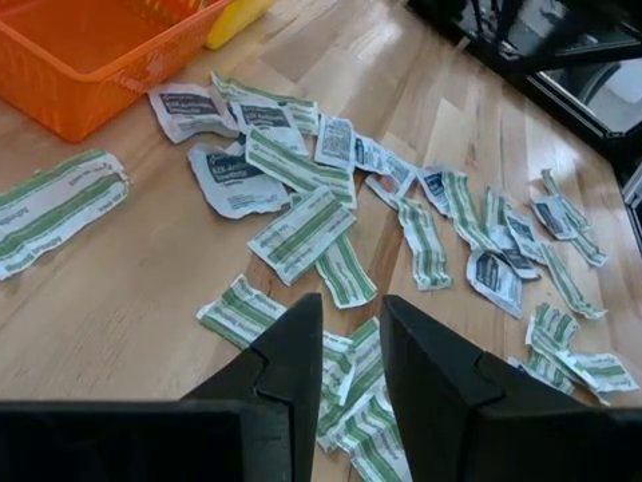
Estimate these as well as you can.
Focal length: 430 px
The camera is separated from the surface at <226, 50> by 35.3 centimetres.
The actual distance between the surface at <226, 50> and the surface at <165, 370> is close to 26.9 centimetres.
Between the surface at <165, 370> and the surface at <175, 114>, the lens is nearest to the surface at <165, 370>.
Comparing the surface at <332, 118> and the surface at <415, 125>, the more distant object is the surface at <415, 125>.
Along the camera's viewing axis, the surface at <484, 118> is 55.1 centimetres out.
